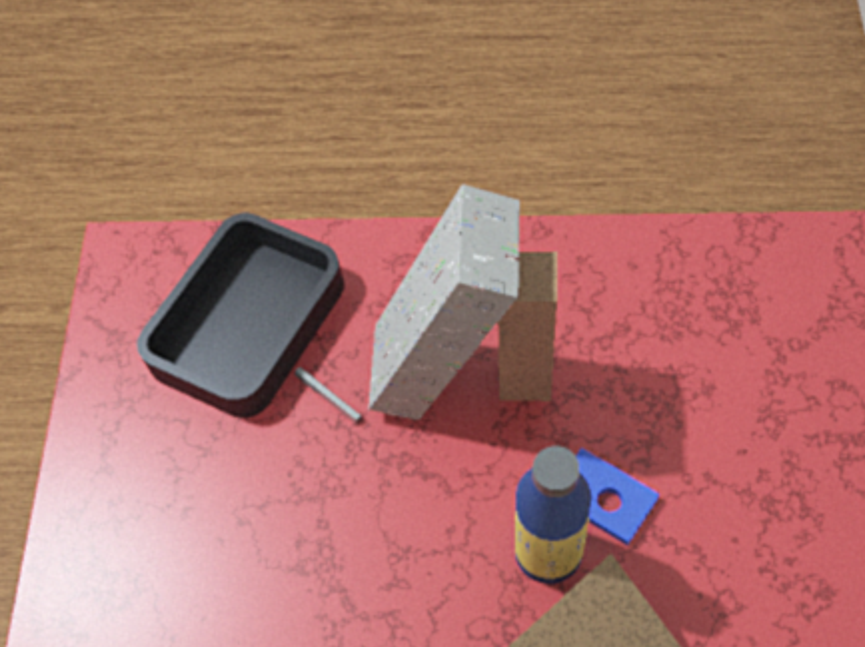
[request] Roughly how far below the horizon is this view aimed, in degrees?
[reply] 58 degrees
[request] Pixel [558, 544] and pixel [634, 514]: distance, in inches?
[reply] 4.4 inches
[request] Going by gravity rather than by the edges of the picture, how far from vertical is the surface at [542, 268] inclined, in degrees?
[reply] 90 degrees
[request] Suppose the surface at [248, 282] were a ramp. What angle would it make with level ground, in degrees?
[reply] 0 degrees
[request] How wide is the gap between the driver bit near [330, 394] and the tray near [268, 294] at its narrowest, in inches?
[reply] 0.2 inches
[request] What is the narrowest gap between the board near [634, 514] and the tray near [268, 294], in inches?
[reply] 9.5 inches
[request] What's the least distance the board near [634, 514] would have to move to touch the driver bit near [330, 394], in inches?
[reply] 6.5 inches
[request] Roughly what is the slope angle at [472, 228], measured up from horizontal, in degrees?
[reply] 23 degrees
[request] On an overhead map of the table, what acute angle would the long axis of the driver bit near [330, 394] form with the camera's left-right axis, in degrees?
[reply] 42 degrees
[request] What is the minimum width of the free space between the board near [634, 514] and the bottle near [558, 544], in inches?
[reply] 0.4 inches
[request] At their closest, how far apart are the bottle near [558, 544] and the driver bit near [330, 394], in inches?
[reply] 6.4 inches
